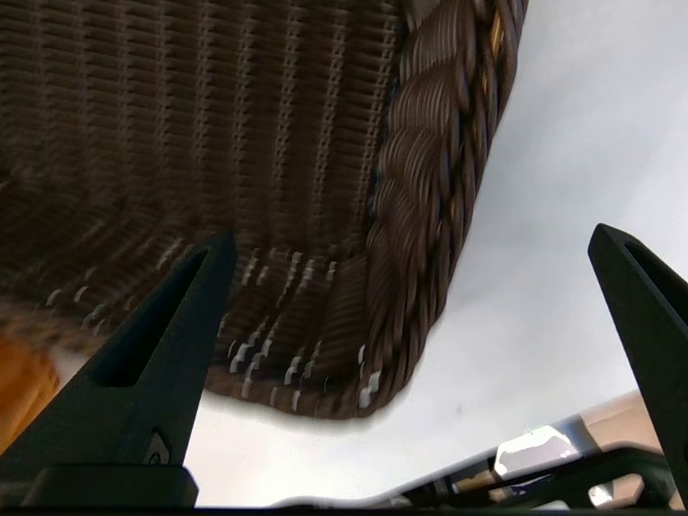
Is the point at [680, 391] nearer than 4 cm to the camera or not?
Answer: no
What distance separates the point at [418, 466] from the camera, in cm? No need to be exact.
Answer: 31 cm
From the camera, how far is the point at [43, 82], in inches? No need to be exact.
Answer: 10 in
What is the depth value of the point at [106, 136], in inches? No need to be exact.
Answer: 10 in
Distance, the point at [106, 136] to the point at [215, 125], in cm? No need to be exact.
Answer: 6 cm
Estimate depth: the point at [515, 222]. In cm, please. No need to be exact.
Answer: 25 cm
